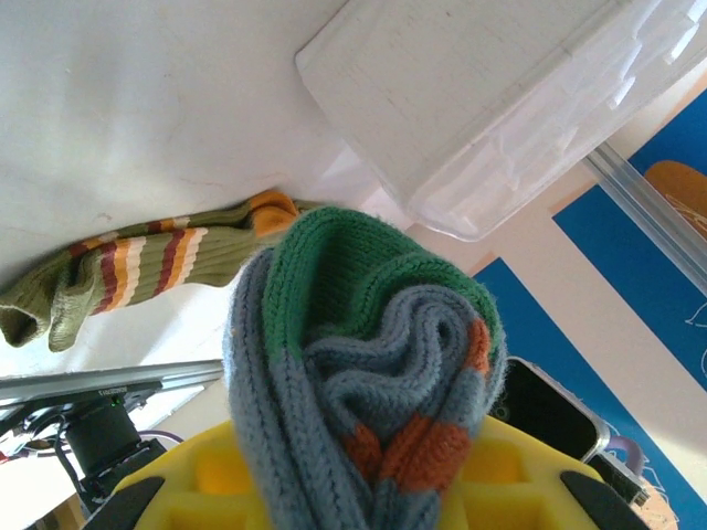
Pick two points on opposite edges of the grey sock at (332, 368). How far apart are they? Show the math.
Actual span ~ 4.6 cm
Edge pixels: (225, 368), (506, 368)
Span in the image = 506 - 225 = 281 px
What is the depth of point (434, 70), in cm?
20.4
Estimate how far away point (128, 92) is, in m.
0.193
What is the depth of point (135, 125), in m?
0.211
